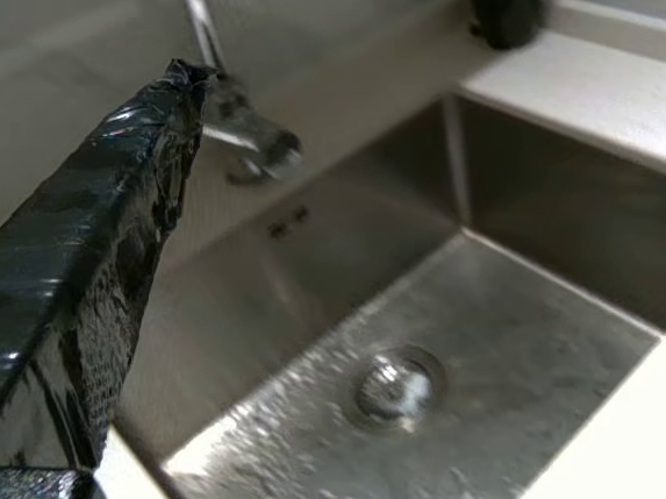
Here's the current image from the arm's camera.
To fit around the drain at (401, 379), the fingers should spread 9.6 centimeters.
